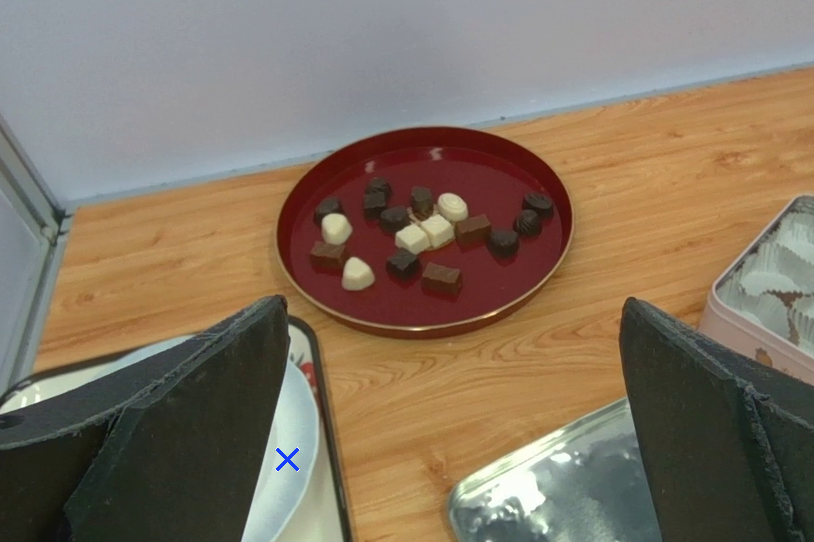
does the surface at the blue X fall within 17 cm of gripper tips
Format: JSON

{"estimate": false}

